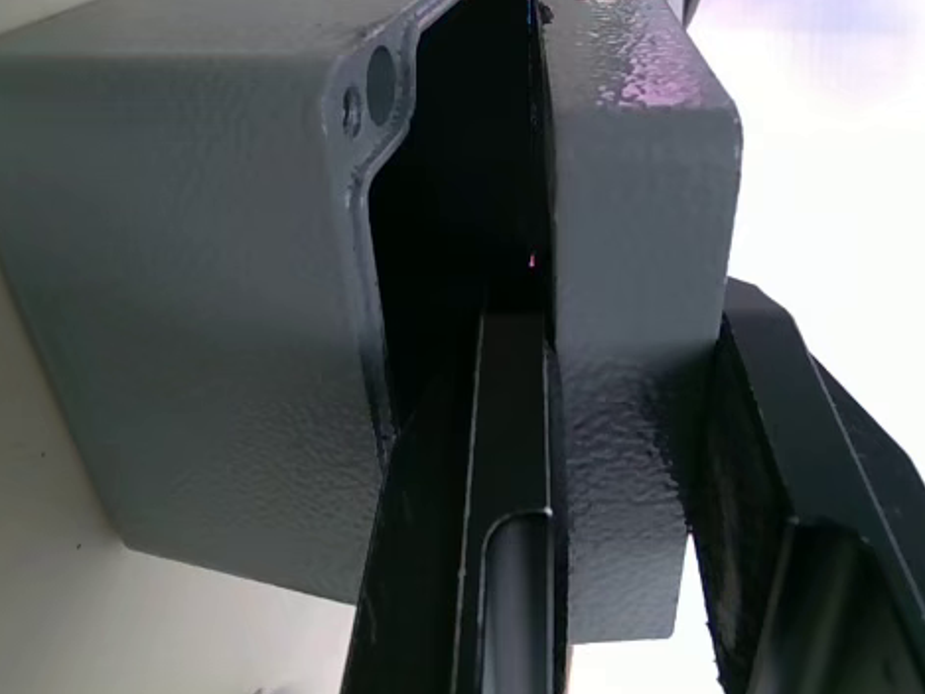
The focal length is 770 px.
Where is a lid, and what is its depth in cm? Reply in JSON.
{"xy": [628, 267], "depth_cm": 7.0}
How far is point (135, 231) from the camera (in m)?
0.075
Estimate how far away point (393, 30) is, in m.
0.077
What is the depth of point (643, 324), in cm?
7.2
